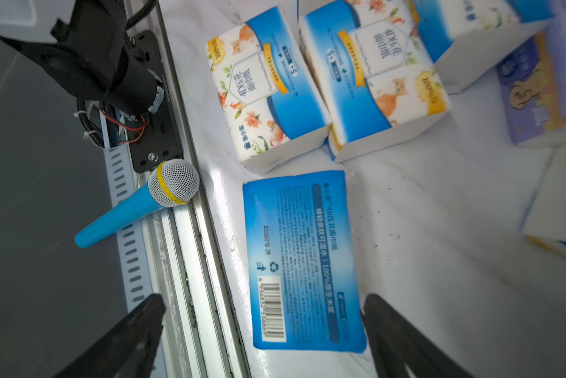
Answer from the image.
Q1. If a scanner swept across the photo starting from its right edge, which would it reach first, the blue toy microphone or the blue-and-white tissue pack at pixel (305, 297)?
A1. The blue-and-white tissue pack

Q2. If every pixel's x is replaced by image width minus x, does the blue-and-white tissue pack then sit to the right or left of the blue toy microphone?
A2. Left

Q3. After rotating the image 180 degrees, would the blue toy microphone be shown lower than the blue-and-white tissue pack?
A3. Yes

